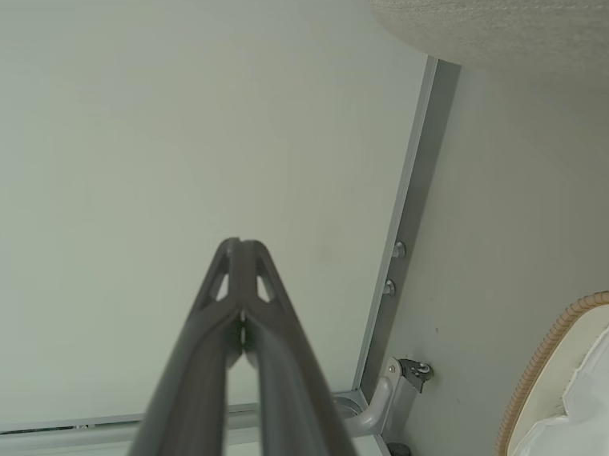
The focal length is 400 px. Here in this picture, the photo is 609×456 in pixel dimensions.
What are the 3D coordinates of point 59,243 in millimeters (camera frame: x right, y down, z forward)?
(-441, 30, 648)

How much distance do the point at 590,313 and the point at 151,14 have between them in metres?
0.620

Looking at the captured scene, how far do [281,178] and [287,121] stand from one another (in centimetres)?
10.2

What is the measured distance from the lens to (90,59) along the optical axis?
0.532m

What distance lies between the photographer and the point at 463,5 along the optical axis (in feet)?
0.793

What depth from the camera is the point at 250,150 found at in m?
0.671

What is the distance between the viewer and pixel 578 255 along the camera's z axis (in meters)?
0.553

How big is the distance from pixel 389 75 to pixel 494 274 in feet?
1.183

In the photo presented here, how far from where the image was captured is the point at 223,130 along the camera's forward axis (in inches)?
25.24

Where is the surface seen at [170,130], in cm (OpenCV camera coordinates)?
(-21.8, -16.0, 61.6)

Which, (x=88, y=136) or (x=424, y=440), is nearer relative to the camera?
(x=88, y=136)

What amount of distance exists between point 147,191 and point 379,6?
47.4cm

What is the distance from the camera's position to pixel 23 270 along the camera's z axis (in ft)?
2.135

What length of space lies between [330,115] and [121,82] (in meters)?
0.345

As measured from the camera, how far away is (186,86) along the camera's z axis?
592mm

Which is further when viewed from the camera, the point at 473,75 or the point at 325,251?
the point at 325,251

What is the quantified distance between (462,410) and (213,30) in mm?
777

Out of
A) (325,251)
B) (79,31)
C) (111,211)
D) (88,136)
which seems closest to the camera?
(79,31)

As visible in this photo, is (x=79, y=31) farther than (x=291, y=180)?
No

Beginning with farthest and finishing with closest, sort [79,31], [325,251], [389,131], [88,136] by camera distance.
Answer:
[325,251], [389,131], [88,136], [79,31]

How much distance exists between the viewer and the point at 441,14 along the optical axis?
26.8 cm

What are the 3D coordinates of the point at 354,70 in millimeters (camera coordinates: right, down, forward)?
(80, -256, 655)

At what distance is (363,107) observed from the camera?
0.689 meters
